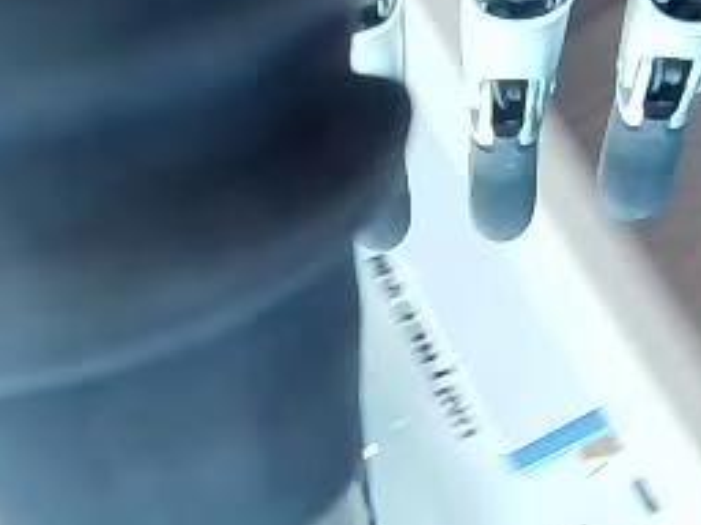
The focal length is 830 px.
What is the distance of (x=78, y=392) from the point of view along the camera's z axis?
7.1cm

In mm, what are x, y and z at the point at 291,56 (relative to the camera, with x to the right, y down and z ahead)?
(-4, -14, 62)

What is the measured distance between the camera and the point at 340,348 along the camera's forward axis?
85 millimetres

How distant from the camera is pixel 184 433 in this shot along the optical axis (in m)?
0.08

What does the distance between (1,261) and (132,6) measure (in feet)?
0.07

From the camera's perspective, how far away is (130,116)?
0.196 feet

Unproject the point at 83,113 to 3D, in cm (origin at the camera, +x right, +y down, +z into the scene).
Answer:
(-1.7, -0.9, 5.8)

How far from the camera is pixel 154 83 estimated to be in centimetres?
5.7

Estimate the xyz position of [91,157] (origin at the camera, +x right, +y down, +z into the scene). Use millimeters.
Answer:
(-18, -7, 62)

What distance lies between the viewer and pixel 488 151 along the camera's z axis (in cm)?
16.4

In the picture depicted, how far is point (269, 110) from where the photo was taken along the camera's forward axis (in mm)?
67

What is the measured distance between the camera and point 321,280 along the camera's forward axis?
0.08 meters

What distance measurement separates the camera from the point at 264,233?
7.3 centimetres
